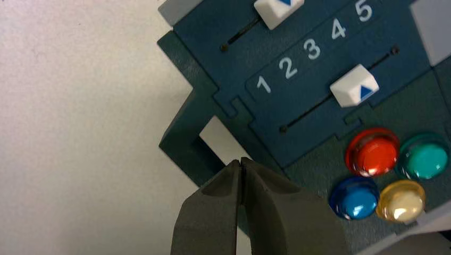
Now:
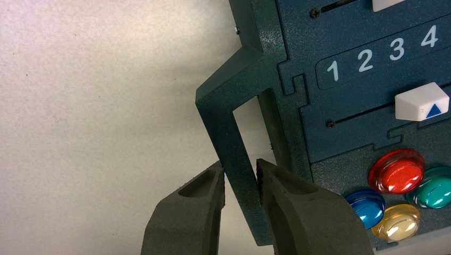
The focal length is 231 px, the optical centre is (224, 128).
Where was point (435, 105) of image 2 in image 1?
moved
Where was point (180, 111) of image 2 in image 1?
hidden
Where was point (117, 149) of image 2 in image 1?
[101, 88]
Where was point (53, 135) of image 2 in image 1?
[32, 72]
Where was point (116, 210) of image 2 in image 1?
[103, 167]
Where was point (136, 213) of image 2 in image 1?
[126, 171]
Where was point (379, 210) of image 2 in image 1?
moved
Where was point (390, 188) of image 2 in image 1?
moved
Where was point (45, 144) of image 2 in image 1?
[24, 84]
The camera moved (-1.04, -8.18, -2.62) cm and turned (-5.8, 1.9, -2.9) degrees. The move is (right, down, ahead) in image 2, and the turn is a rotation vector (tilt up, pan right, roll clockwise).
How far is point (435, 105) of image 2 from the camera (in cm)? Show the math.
Match in image 1: it moved, so can't triangulate
Estimated depth ≈ 10.6 cm
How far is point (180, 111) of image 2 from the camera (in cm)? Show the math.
Match in image 1: hidden, so can't triangulate
Estimated depth ≈ 21.1 cm
